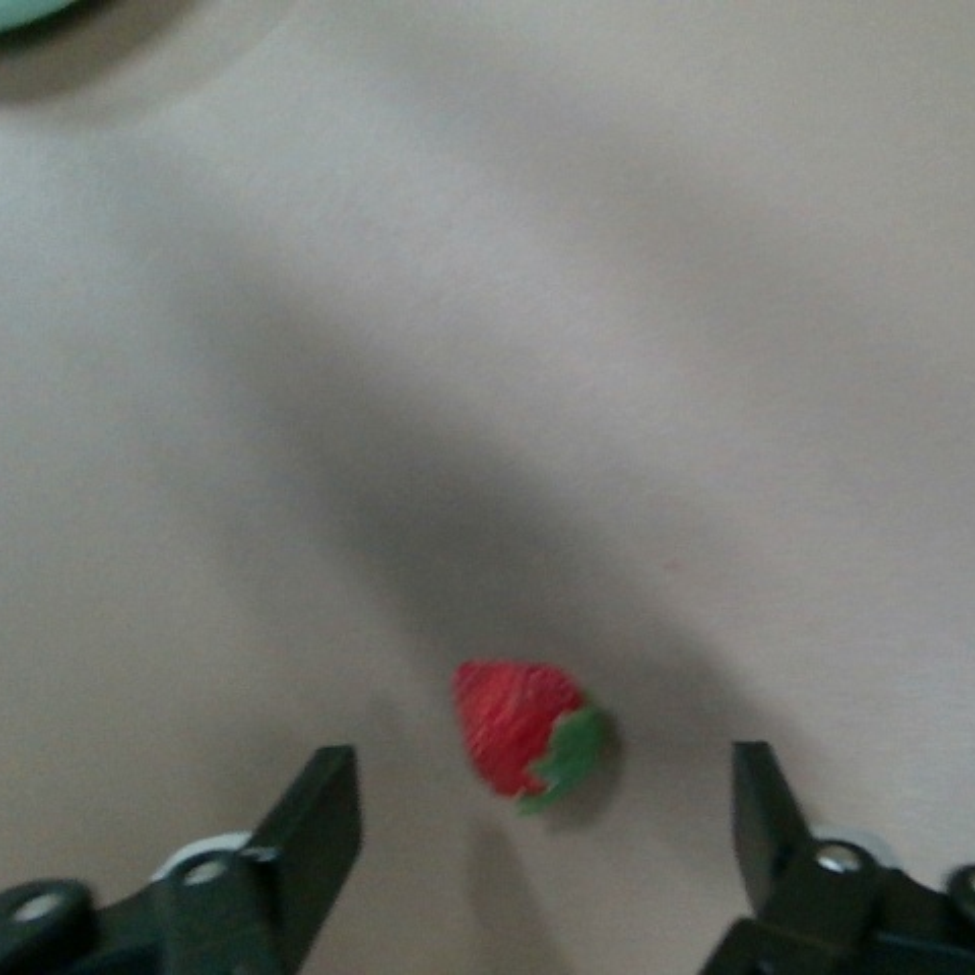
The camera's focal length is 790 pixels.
> Give the distance from the end effector fingertips to the strawberry located at (527, 734). [metres] Digits only.
0.01
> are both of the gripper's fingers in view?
yes, both fingers can be seen near the bottom of the photo.
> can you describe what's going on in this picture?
a red strawberry with a green leafy top is lying on a plain pale surface, between the two dark fingers of a gripper. soft shadows stretch across the surface, and the edge of something green pokes in at the top left corner.
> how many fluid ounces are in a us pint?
16 fluid ounces
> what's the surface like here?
it's a plain, pale greyish-beige surface with some soft shadows on it.
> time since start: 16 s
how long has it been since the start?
16 seconds
